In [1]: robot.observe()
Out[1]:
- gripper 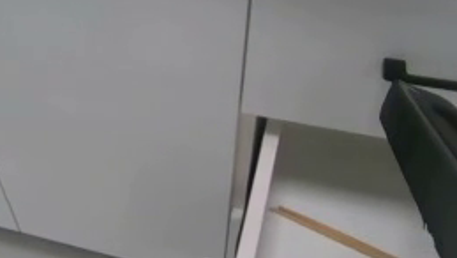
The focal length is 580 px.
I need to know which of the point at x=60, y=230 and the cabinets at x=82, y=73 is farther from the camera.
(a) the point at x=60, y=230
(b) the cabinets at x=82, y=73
a
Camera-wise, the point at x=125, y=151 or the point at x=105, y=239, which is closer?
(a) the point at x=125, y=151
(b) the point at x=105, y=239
a
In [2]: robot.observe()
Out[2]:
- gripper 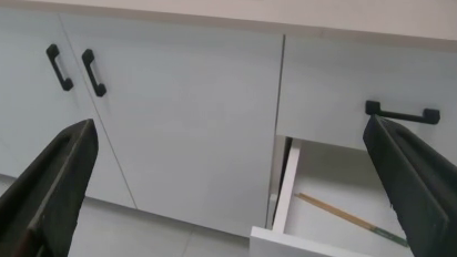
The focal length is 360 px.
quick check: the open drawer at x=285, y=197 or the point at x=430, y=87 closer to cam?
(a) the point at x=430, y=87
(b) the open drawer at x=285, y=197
a
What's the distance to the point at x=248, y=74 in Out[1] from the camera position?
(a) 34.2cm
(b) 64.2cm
b
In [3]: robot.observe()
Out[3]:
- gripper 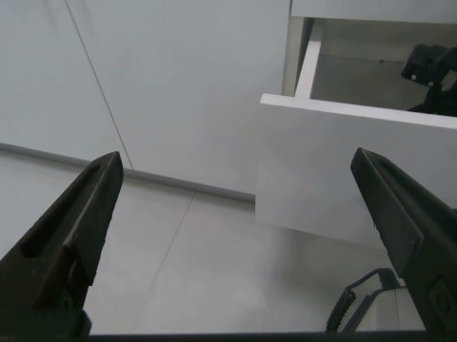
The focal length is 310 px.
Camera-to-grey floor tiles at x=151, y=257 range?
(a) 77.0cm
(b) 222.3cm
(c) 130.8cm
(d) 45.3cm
a
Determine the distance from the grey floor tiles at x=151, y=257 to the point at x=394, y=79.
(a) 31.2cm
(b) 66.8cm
b
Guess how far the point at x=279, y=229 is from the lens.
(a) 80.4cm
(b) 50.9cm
a
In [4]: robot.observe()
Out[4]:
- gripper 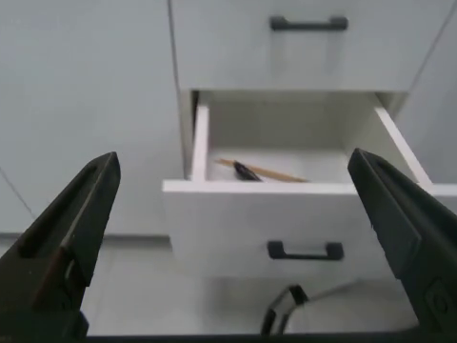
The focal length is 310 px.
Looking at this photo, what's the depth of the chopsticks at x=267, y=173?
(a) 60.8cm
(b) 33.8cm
a
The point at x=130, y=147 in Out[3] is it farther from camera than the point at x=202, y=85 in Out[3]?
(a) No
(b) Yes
b
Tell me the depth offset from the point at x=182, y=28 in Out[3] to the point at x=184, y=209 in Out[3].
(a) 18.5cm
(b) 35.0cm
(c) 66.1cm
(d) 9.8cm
b
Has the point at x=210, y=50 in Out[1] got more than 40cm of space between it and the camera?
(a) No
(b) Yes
b
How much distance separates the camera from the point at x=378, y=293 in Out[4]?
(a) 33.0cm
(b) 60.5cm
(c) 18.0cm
b
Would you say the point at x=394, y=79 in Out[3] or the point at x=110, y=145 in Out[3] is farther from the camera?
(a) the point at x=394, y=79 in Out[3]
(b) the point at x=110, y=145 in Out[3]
b
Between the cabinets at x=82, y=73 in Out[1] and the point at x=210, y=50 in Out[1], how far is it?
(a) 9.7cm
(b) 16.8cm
b
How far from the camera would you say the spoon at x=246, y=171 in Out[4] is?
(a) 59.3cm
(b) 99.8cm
a
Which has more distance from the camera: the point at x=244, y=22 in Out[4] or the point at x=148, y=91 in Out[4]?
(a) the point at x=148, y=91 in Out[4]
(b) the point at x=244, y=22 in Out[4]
a
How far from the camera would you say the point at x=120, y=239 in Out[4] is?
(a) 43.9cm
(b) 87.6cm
b
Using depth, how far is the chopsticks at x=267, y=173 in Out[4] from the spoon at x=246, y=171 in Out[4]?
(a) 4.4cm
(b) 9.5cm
a
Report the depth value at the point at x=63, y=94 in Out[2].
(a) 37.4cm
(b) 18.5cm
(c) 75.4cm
c
